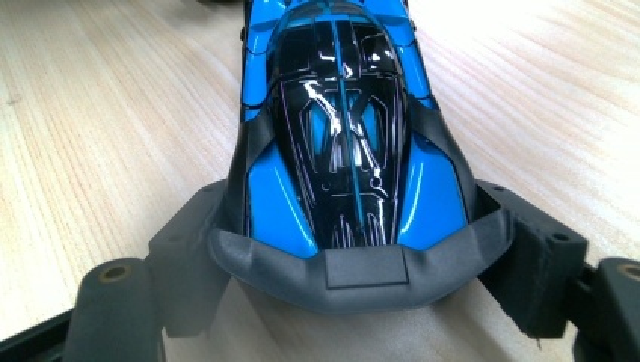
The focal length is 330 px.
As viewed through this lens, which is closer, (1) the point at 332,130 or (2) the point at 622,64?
(1) the point at 332,130

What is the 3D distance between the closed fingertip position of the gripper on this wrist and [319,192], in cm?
3.0

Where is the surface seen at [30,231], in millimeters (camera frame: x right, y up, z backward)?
(-97, -17, -109)

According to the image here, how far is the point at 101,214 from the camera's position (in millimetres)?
112

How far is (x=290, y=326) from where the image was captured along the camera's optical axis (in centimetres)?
9.3

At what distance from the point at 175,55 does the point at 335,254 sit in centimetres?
13.0

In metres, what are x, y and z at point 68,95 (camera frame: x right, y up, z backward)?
(-0.108, 0.037, -0.140)

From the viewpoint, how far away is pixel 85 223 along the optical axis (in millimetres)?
110

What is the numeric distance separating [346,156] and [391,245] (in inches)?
1.04

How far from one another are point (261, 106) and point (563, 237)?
8.3cm

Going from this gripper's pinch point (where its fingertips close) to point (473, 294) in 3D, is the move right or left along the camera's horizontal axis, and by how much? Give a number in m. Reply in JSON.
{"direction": "right", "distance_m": 0.037}

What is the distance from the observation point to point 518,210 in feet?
0.23

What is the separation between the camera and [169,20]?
6.53 inches

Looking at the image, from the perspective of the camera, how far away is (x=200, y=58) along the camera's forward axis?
0.496 feet

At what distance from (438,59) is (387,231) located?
10.4 centimetres

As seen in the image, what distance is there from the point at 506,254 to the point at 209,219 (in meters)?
0.07

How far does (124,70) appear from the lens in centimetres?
14.8

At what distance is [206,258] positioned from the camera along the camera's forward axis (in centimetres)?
6.8

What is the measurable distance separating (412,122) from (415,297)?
0.162ft

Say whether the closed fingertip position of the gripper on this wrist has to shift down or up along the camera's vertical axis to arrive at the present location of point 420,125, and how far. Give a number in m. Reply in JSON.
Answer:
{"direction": "up", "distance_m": 0.022}

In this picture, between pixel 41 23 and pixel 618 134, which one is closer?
pixel 618 134

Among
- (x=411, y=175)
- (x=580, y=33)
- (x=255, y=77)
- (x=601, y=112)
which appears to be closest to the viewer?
(x=411, y=175)

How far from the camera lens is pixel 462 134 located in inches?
5.00

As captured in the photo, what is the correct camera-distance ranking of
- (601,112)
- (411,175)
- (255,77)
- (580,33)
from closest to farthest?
(411,175)
(255,77)
(601,112)
(580,33)

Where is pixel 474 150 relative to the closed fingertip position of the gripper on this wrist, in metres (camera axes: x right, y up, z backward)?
(0.050, 0.018, -0.011)

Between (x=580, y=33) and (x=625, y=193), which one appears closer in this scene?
(x=625, y=193)

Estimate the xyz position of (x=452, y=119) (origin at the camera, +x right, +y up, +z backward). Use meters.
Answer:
(0.053, 0.024, -0.131)
